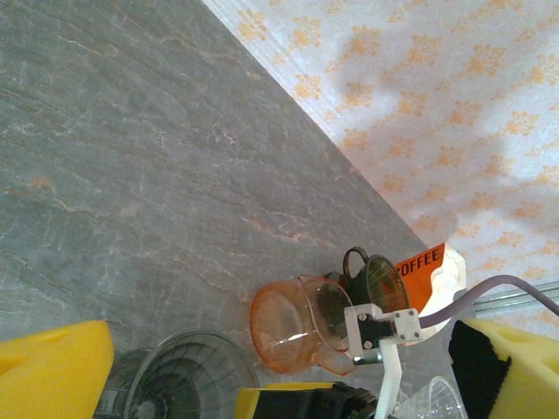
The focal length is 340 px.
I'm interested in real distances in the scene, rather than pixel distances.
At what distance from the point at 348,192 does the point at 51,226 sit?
0.505 metres

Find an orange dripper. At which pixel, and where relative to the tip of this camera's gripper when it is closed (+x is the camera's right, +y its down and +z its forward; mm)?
(297, 325), offset (26, 106, 328)

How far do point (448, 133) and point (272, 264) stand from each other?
43.8 centimetres

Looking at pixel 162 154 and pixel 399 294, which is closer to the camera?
pixel 162 154

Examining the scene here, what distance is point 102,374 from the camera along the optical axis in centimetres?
9.1

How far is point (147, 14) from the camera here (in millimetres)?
456

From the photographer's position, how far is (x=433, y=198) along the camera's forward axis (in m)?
0.753

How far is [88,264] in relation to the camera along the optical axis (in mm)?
289

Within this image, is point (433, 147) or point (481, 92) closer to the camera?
point (481, 92)

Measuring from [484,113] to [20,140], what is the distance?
669mm

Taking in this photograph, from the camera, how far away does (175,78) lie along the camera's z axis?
1.471ft

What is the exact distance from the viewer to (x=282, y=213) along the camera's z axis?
0.498 meters

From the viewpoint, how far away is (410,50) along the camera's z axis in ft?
1.810

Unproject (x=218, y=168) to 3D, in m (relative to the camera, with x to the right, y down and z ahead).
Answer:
(-0.072, -0.054, 0.441)

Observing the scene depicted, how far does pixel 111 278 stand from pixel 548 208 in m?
0.820

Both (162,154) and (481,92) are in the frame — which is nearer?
(162,154)

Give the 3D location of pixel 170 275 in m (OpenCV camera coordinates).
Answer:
(-0.103, 0.064, 0.338)

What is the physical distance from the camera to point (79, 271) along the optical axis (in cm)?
28.2
